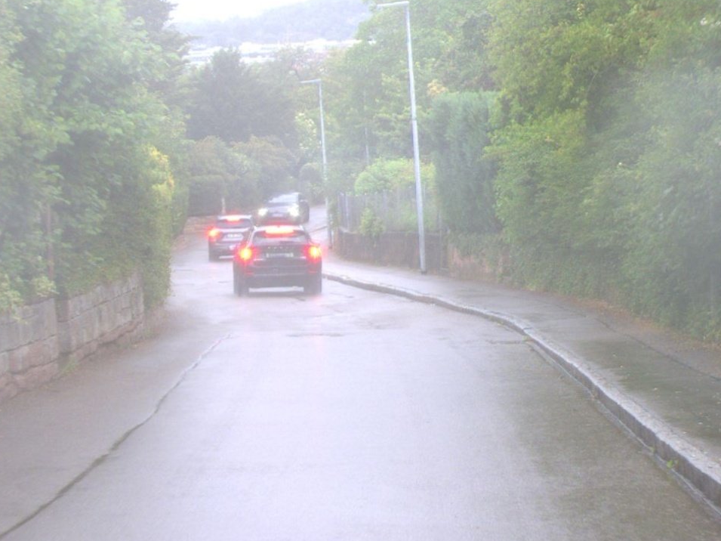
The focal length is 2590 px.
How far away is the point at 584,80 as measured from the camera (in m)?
35.7

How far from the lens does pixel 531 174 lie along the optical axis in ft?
139

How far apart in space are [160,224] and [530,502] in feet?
62.3

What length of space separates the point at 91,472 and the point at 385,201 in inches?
2311

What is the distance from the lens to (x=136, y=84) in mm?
28220

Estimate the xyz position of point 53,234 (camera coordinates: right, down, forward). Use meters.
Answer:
(-2.79, -0.32, 23.68)

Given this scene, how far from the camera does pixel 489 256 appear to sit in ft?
172

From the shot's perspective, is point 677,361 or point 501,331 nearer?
point 677,361

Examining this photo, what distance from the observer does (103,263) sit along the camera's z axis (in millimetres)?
29013

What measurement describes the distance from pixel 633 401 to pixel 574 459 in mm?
4009

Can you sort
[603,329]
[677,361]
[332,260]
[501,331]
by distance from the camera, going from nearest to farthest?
[677,361] → [603,329] → [501,331] → [332,260]

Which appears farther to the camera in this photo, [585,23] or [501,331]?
[501,331]

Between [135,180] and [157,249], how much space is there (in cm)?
128

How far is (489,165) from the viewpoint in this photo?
1935 inches

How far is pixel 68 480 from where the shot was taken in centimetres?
1666

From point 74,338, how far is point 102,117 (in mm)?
2918

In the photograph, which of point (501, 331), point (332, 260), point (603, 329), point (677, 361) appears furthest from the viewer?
point (332, 260)

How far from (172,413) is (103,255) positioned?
6.58 m

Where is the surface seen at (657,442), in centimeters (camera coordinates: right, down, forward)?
(221, 127, 1916)

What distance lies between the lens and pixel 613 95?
36424mm

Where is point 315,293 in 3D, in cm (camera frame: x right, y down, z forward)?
(-92, 48, 5386)

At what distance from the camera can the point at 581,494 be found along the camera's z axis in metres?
15.6
